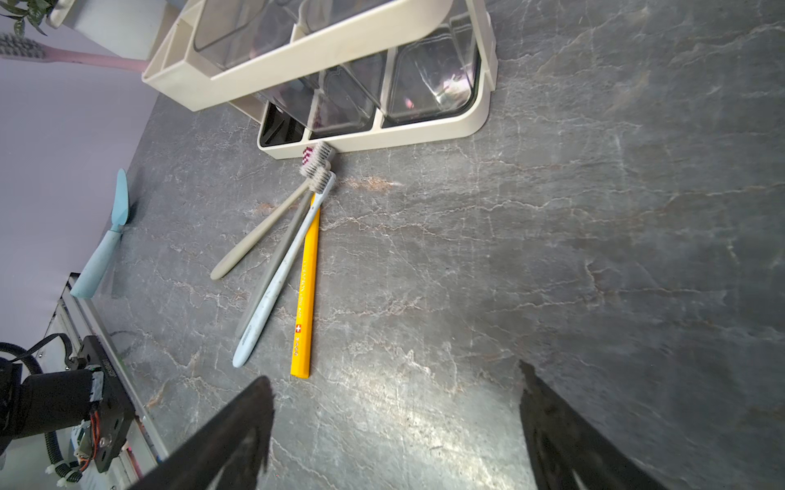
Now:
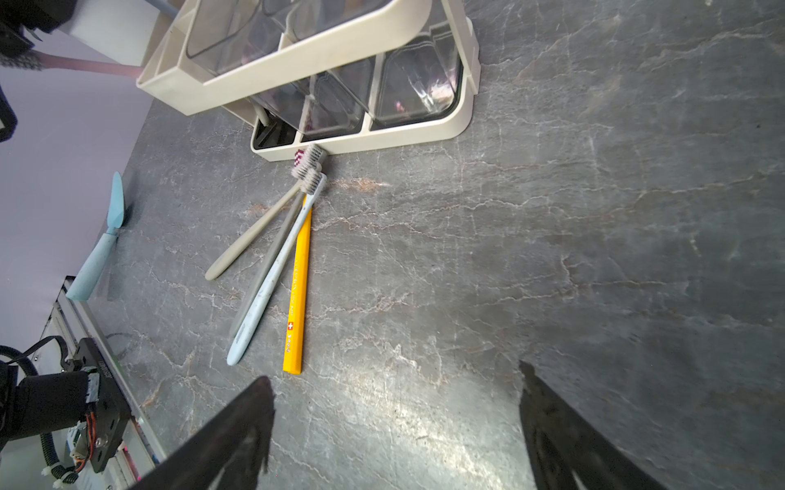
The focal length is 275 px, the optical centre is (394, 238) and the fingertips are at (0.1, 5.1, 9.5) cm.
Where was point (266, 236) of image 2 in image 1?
[273, 236]
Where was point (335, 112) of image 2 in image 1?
[345, 108]
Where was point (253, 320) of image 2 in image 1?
[259, 322]
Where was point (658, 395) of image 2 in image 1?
[692, 411]
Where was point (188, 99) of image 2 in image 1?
[195, 94]
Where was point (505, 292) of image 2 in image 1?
[525, 298]
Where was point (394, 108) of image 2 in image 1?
[405, 105]
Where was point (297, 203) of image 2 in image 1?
[305, 202]
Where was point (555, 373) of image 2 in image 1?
[579, 384]
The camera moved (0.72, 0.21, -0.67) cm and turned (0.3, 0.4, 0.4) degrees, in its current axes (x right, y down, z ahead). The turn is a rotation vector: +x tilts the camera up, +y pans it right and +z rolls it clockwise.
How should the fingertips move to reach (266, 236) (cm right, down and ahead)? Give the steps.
Match in image 1: (273, 236)
Lens distortion: small
With the camera's turn undone = (273, 236) rotated by (-0.3, -0.4, -0.4) degrees = (271, 238)
Parallax in x = 271 − 266 = 5 px, too small to triangulate
Depth ≈ 27.8 cm
Right of the camera = (x − centre x) × depth / focal length = (266 − 394) × 27.8 / 275 = -12.9 cm
Down from the camera = (y − centre y) × depth / focal length = (236 − 238) × 27.8 / 275 = -0.2 cm
From the fingertips = (right, down, depth) − fingertips = (-12.9, -0.2, 27.8) − (0.1, 5.1, 9.5) = (-13.0, -5.3, 18.3) cm
Between the fingers? no
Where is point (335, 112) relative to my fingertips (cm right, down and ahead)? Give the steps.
Match in image 1: (345, 108)
Lens distortion: small
With the camera's turn undone = (345, 108) rotated by (-0.3, -0.4, -0.4) degrees = (342, 110)
Parallax in x = 342 − 335 = 7 px, too small to triangulate
Depth ≈ 21.5 cm
Right of the camera ≈ -4.6 cm
Down from the camera ≈ -9.2 cm
From the fingertips = (right, down, depth) − fingertips = (-4.6, -9.2, 21.5) − (0.1, 5.1, 9.5) = (-4.7, -14.3, 12.0) cm
Between the fingers? no
